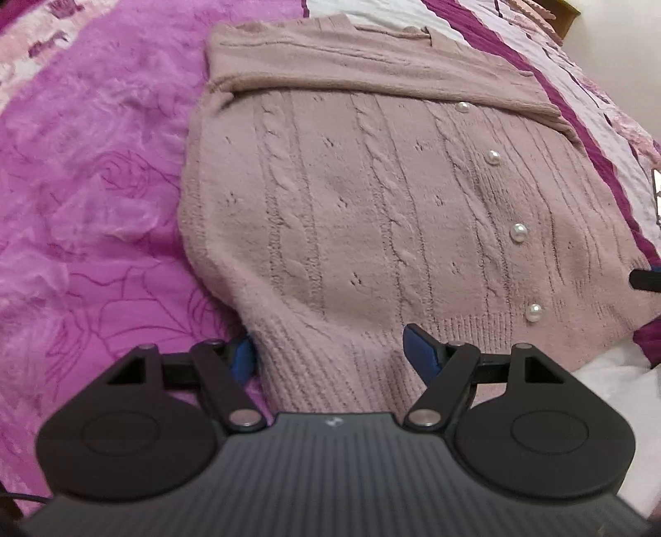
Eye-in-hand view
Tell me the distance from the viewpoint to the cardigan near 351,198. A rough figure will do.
approximately 20 cm
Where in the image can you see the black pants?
I can't find the black pants in this picture.
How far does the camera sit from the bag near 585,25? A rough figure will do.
I can't find the bag in this picture.
